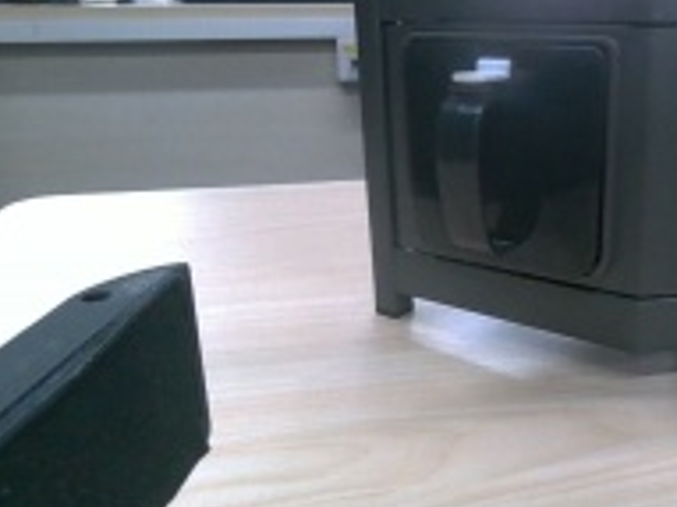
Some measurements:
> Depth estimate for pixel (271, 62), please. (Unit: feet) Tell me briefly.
Estimated at 5.4 ft.
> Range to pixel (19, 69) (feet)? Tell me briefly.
Roughly 5.2 ft from the viewpoint.
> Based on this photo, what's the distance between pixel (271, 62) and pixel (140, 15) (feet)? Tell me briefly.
About 0.8 ft apart.
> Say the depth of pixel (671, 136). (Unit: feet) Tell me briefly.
Approximately 0.7 ft.
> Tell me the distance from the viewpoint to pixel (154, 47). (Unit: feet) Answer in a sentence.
That's 5.3 ft.
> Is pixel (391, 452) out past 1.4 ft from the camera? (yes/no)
no
